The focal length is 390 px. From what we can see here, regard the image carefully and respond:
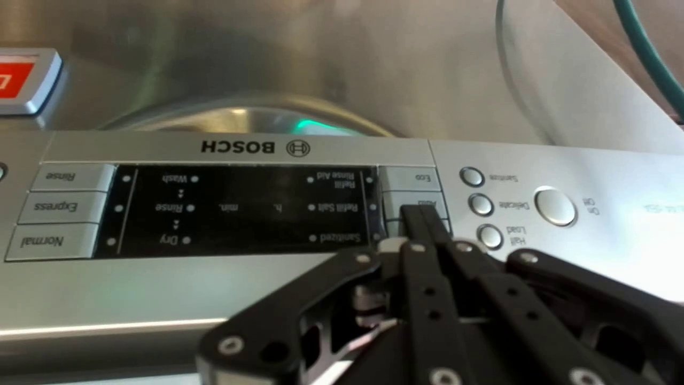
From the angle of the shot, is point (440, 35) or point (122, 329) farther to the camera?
point (440, 35)

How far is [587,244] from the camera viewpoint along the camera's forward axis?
19.0cm

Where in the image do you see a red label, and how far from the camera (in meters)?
(18,80), 0.208 meters

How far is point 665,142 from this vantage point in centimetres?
26.8

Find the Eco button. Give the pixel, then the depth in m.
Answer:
(411, 178), 0.192 m

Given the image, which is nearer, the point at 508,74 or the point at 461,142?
the point at 461,142

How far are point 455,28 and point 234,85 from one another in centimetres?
21.0

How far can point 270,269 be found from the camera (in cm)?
15.9

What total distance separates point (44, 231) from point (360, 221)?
0.417 feet

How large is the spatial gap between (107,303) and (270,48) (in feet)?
0.683

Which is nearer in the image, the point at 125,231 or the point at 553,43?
the point at 125,231

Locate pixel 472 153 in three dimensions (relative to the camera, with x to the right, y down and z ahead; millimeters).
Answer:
(68, -21, 209)

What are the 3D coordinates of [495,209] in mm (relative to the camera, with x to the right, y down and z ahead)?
(73, 8, 190)

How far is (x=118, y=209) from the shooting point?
163 mm

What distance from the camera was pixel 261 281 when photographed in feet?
0.514

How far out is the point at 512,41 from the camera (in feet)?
1.136

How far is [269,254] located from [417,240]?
64 mm

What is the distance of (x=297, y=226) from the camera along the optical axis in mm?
171

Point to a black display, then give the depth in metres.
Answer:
(246, 210), 0.171 metres

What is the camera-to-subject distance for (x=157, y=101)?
23.0 centimetres
